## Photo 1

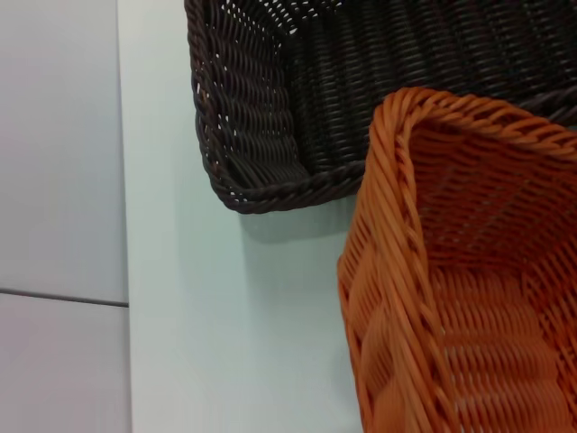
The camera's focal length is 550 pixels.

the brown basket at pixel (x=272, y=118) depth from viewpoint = 39.3cm
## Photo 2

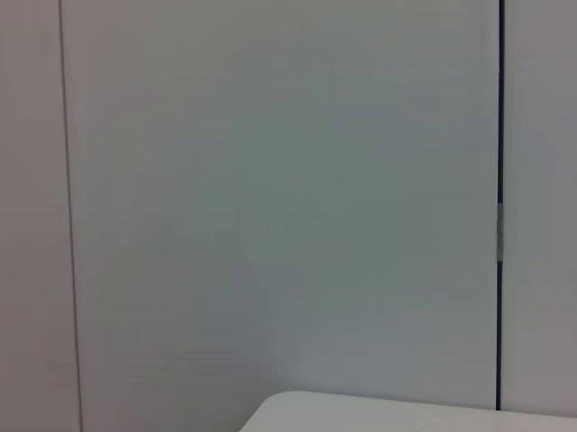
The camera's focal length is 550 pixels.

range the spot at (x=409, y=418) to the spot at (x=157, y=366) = 25.0cm
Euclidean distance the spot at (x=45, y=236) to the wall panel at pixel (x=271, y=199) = 25.7cm
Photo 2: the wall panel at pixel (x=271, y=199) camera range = 48.2cm
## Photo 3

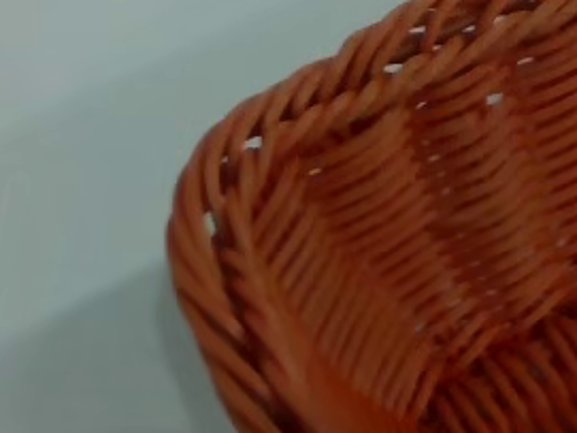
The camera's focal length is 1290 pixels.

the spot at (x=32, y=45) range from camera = 39.1cm
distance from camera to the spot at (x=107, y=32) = 39.0cm
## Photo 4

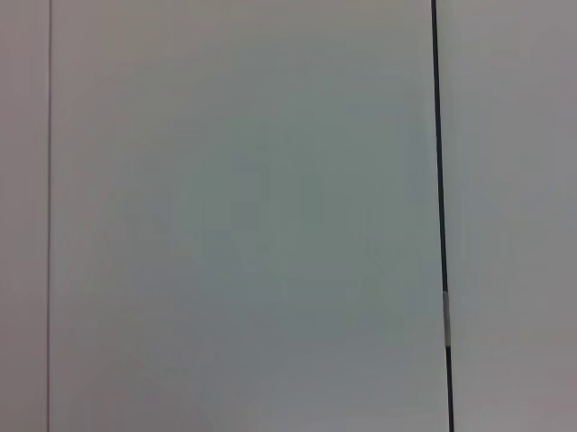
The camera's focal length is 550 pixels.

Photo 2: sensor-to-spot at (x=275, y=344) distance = 49.9cm
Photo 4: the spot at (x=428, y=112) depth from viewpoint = 45.7cm
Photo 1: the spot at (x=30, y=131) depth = 45.9cm
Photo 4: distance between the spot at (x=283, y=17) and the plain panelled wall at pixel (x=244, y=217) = 18.5cm
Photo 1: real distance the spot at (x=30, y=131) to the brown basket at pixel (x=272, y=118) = 21.2cm
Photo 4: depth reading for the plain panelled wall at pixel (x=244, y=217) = 51.2cm
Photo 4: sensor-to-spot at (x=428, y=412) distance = 45.7cm
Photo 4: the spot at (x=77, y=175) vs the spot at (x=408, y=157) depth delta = 11.5cm
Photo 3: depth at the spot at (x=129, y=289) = 34.3cm
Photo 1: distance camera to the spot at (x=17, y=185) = 43.1cm
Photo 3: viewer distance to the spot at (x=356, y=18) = 38.3cm
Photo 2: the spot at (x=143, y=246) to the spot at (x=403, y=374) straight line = 26.8cm
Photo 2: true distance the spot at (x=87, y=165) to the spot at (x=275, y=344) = 25.4cm
